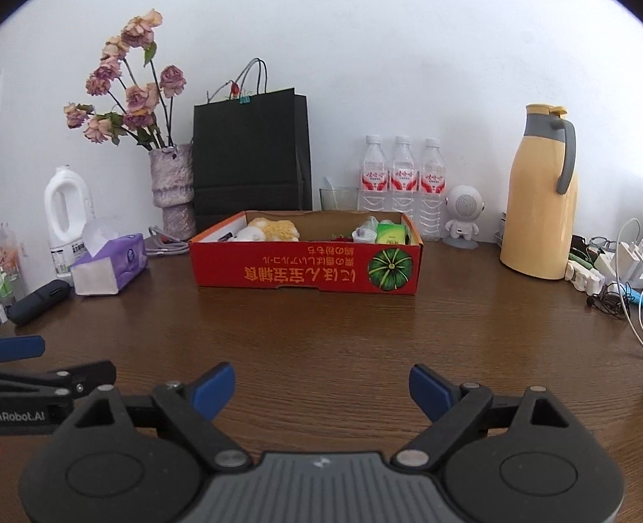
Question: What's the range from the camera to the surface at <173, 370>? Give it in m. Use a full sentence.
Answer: The surface at <173, 370> lies at roughly 0.261 metres from the camera.

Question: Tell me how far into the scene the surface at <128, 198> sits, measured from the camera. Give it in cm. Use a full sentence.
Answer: Relative to the camera, the surface at <128, 198> sits at a depth of 82.5 centimetres.

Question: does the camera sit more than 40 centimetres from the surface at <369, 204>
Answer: yes

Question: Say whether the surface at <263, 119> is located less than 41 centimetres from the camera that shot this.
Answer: no

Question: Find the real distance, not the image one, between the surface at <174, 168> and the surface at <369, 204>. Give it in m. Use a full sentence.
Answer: The distance separating the surface at <174, 168> and the surface at <369, 204> is roughly 0.454 metres.

